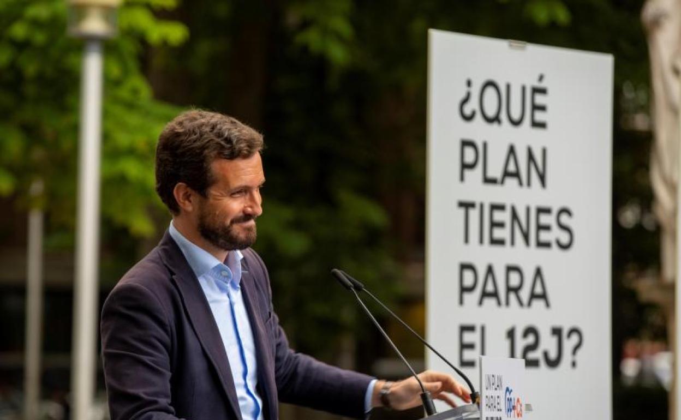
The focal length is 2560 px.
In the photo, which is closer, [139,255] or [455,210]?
[455,210]

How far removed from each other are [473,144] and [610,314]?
3.40 ft

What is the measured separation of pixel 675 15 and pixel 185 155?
709cm

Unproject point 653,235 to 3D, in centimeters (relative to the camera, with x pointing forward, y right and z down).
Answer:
(3222, 394, 33)

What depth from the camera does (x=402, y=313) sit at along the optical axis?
171 ft

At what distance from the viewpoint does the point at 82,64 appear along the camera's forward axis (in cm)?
2146

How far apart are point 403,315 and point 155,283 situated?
156 feet

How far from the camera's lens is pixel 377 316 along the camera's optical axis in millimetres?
36248

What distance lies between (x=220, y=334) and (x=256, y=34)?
2230 cm

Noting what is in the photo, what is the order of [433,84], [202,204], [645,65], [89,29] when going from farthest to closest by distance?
1. [645,65]
2. [89,29]
3. [433,84]
4. [202,204]

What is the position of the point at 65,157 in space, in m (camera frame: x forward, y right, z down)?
(22.56, -2.42, -0.46)

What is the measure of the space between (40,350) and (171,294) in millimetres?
51996

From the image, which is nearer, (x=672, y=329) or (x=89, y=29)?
(x=672, y=329)

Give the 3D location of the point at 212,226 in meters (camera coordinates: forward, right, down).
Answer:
(6.01, -0.30, 0.04)

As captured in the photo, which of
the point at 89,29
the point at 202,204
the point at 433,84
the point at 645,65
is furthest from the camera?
the point at 645,65

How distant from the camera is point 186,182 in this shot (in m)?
5.99

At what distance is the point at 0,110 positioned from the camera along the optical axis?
21507mm

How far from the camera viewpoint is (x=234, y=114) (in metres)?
27.3

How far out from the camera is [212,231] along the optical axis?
6018 millimetres

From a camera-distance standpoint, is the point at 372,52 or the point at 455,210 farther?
the point at 372,52

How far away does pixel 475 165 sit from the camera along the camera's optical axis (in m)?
9.75

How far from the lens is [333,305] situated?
92.2ft

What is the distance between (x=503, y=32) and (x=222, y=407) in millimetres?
18120
